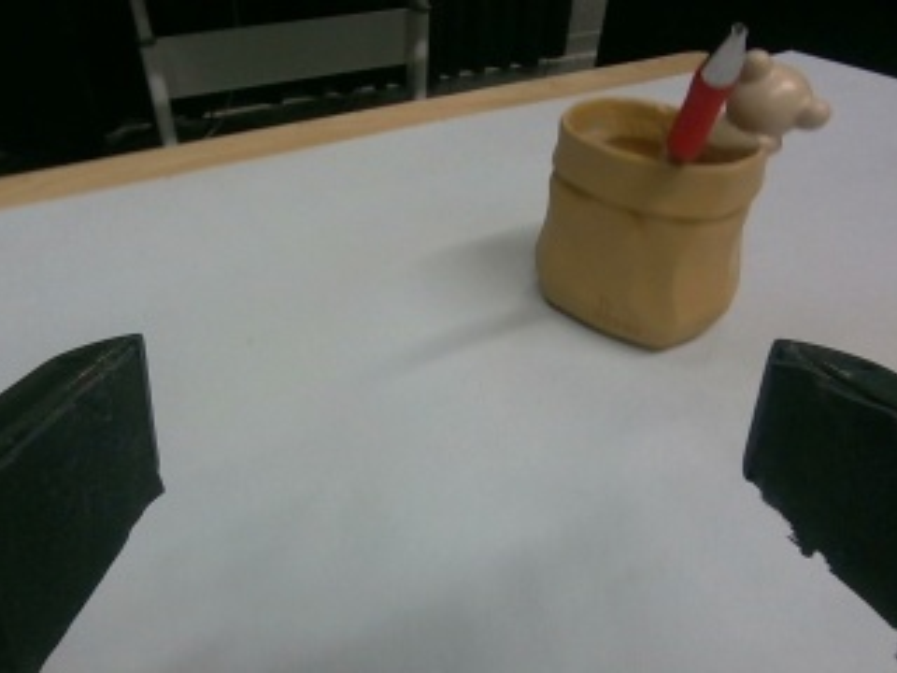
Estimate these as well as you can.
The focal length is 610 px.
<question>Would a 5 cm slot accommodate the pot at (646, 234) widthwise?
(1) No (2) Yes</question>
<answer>1</answer>
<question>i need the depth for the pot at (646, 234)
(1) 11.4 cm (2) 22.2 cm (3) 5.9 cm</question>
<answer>2</answer>
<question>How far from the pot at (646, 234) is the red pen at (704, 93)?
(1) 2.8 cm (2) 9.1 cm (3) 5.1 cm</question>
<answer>3</answer>
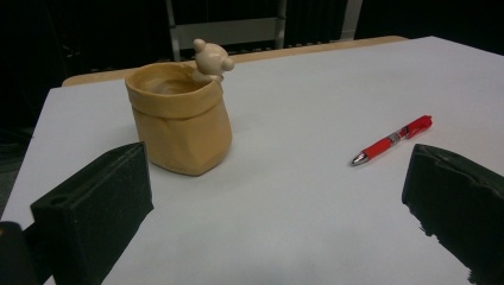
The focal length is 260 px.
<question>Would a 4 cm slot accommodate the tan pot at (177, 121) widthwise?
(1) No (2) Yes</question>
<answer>1</answer>
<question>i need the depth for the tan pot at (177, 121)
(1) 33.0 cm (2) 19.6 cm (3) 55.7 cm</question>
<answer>2</answer>
